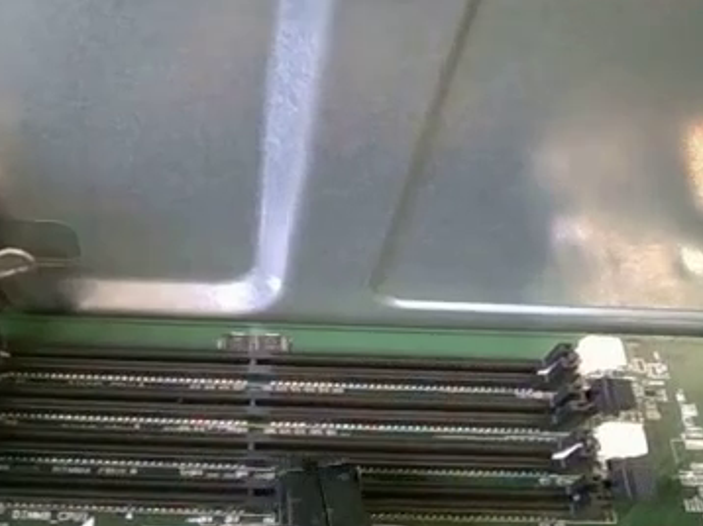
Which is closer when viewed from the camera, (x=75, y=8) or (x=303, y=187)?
(x=75, y=8)

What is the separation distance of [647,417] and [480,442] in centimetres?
4.3

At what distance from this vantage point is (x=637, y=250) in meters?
0.176

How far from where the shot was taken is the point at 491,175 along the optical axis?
150 millimetres

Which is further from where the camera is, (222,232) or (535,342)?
(535,342)

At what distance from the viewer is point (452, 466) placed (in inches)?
7.02

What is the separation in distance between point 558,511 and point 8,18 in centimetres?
14.9

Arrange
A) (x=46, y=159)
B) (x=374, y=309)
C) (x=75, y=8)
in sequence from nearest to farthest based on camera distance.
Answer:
(x=75, y=8) < (x=46, y=159) < (x=374, y=309)

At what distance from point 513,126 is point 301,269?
2.35 inches

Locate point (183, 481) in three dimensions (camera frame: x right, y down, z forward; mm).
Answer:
(-37, 48, 168)

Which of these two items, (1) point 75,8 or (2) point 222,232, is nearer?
(1) point 75,8

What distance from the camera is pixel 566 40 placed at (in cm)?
12.2

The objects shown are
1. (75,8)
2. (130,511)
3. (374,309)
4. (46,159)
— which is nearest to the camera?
(75,8)

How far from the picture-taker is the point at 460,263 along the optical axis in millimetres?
177

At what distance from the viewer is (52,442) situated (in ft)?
0.545

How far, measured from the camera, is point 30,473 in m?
0.162

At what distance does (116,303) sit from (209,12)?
0.302 ft

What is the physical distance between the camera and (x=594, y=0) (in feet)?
0.381

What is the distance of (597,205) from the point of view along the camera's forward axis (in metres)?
0.161

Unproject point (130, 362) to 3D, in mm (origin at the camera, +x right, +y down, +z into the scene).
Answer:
(-52, 23, 178)

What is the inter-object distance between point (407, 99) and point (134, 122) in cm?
4.8

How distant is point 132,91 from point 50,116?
0.017 metres

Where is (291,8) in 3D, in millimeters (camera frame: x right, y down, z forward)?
(-9, -38, 115)
